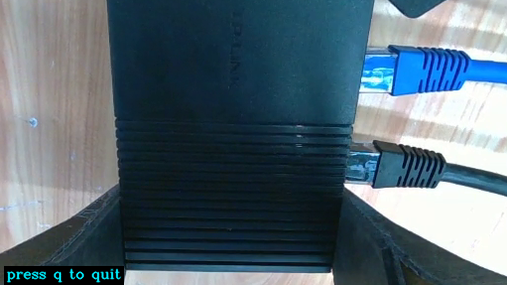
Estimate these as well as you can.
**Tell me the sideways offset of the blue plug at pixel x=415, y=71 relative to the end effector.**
52 mm to the right.

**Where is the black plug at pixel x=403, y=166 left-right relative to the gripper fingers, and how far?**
53 mm to the right.

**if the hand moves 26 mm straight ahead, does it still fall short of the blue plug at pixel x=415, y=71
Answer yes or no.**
No.

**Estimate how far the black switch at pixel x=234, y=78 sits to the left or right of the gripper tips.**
1 mm to the right.

